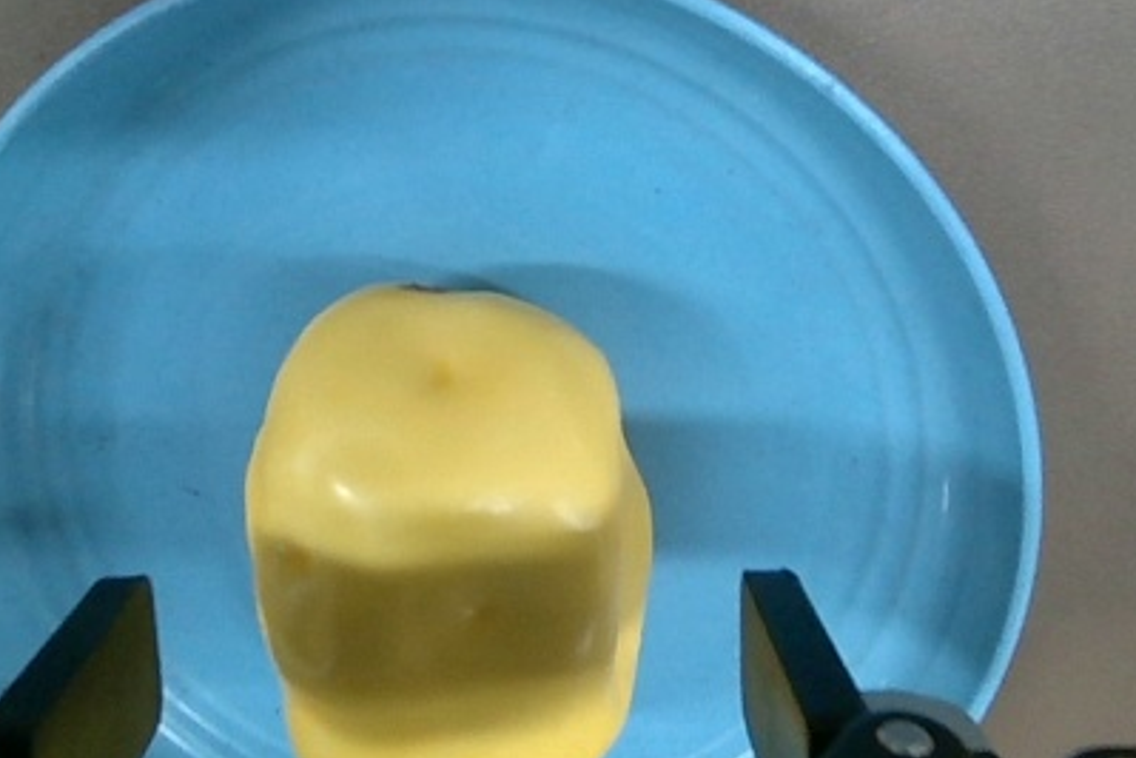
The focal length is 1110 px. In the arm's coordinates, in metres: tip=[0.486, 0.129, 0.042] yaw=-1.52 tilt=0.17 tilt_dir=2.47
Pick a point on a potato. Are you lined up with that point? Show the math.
Potato: at (448, 568)
Spot straight below the gripper: (452, 628)
Gap right in the image ~ 0.001 m
Gap up in the image ~ 0.012 m
Image right, in the arm's axes = (cos(yaw), sin(yaw)) = (cos(-1.52), sin(-1.52)) = (0.051, -0.999)
Image up, in the arm's axes = (-sin(yaw), cos(yaw)) = (0.999, 0.051)
Move = gap right * image right + gap up * image up = 0.001 * (0.051, -0.999) + 0.012 * (0.999, 0.051) = (0.012, 0.000) m
Target = tip + move = (0.486, 0.129) + (0.012, 0.000) = (0.498, 0.129) m
Distance to move = sqrt(0.012**2 + 0.000**2) = 0.012 m
Lined up (within 0.02 m)? 0.012 < 0.02, so yes
